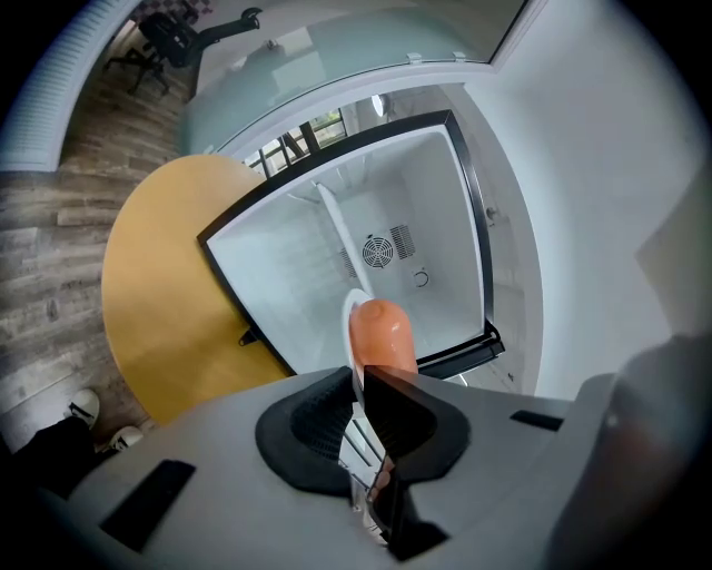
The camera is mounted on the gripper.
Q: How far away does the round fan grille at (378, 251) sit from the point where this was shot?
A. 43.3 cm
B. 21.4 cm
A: A
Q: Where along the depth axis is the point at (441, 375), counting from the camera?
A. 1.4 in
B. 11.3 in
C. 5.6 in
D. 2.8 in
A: B
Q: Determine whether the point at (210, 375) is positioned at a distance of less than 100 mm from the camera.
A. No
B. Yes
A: A
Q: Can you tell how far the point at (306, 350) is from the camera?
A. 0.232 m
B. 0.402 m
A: B
